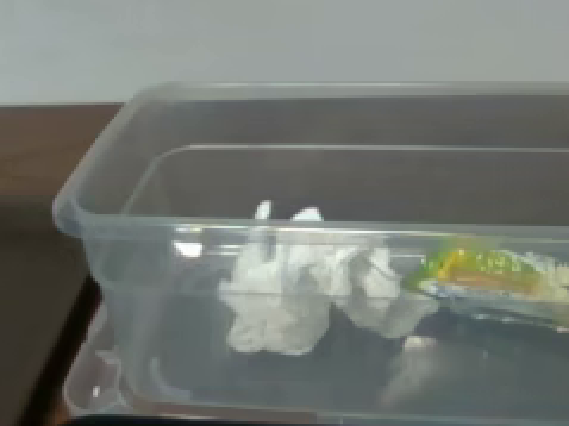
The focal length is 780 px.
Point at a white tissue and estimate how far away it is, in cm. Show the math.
Location: (289, 279)
Endpoints: (219, 288), (433, 300)
Size in the image = √((433 - 219)² + (300 - 288)²) = 214 px
Physical size ≈ 8.0 cm
Depth = focal length · physical size / size in the image = 780 · 8.0 / 214 = 29.2 cm
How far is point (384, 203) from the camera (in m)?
0.395
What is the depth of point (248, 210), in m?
0.398
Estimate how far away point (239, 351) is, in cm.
31.3
